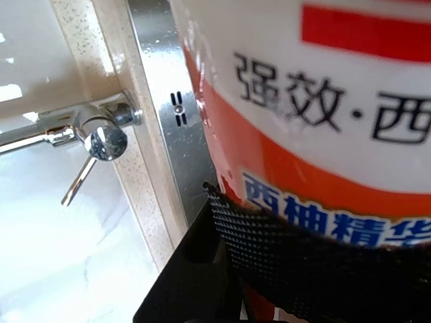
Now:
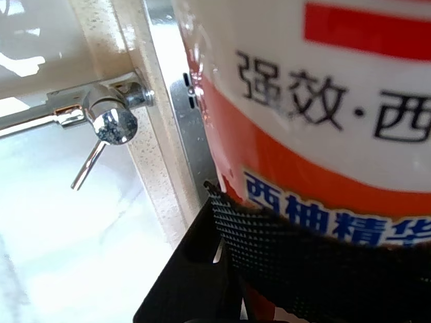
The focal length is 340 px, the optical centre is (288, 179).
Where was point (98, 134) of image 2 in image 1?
[89, 150]
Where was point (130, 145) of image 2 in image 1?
[117, 164]
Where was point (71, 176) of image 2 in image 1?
[59, 195]
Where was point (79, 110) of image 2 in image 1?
[70, 129]
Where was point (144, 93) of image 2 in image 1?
[133, 113]
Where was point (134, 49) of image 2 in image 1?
[122, 72]
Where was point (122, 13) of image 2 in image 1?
[112, 38]
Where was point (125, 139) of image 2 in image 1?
[111, 158]
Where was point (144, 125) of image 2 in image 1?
[131, 144]
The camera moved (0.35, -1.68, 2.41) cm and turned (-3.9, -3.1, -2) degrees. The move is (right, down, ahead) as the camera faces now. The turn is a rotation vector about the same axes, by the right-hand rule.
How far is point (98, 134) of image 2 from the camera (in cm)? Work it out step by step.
Same point in image 1: (89, 150)
Lens distortion: small
Without the rotation = (89, 150) rotated by (3.9, 3.1, 2) degrees = (113, 121)
Shift in x = 113 - 98 = 15 px
Pixels from centre = 113 - 288 = -175 px
Depth = (focal length * move right - pixels from centre * move ahead) / shift = (340 * 0.35 - (-175) * 2.41) / 15 = (119 - (-421.75)) / 15 = 540.75 / 15 = 36.0 cm
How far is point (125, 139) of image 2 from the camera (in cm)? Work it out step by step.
Same point in image 1: (111, 158)
Lens distortion: small
Without the rotation = (111, 158) rotated by (3.9, 3.1, 2) degrees = (134, 130)
Shift in x = 134 - 125 = 9 px, too small to triangulate
Depth ≈ 38.2 cm
